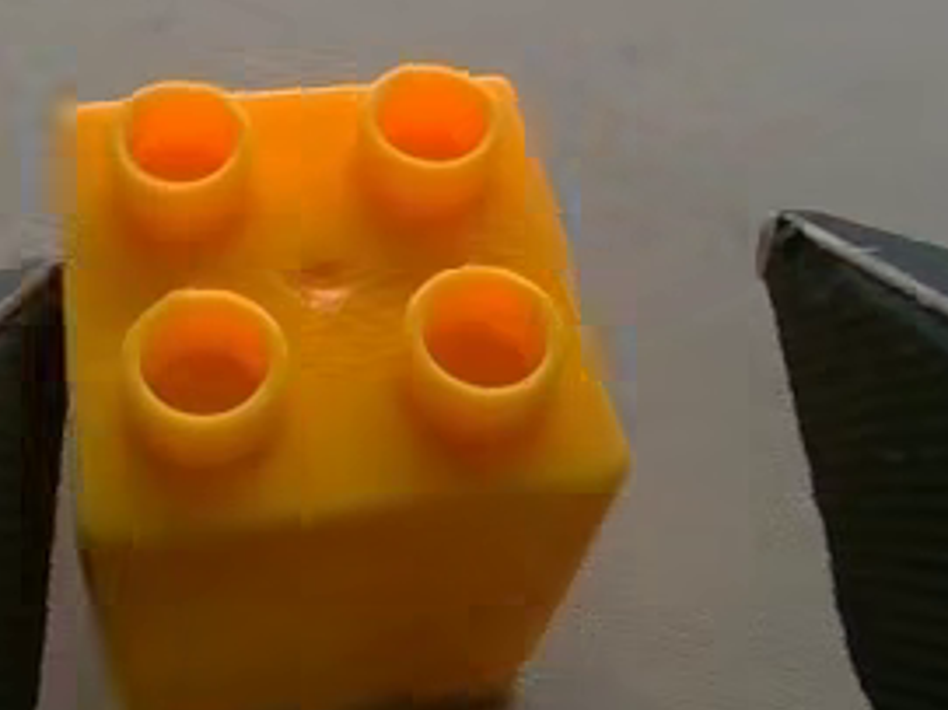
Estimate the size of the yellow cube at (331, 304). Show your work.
True size: about 4.6 cm
Edge pixels: (307, 88), (377, 703)
Size in pixels = sqrt((377 - 307)^2 + (703 - 88)^2) = 619 px
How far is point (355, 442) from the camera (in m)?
0.082
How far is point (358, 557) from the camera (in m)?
0.086
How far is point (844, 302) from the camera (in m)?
0.092
